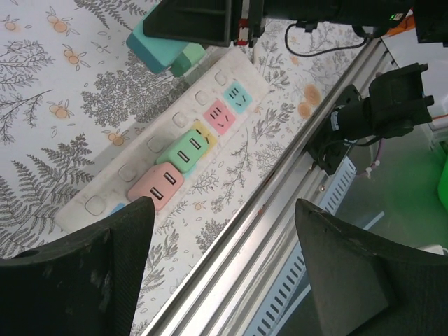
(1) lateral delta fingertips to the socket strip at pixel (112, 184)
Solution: left 10.4 cm
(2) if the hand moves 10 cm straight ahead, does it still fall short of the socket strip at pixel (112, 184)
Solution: no
